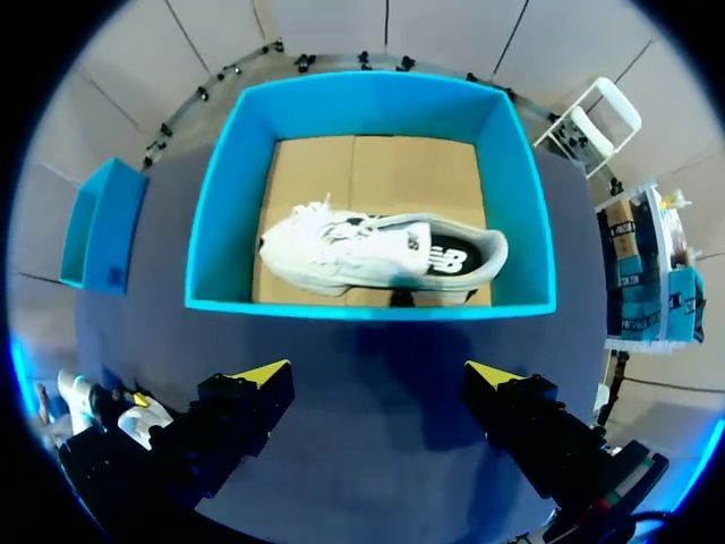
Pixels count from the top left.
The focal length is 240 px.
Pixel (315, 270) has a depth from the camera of 9.9 in.
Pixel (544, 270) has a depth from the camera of 8.0 in.
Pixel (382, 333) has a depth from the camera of 12.6 in.
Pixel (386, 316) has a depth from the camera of 7.3 in.
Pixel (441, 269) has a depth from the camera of 11.3 in.
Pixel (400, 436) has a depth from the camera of 11.9 in.
